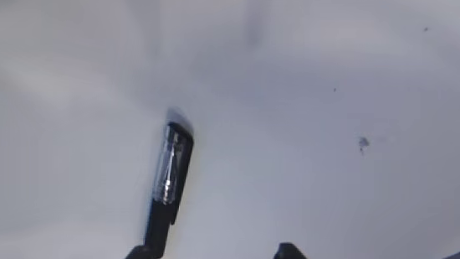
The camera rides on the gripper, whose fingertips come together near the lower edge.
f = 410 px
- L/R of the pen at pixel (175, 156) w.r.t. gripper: left
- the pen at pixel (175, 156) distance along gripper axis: 0.07 metres
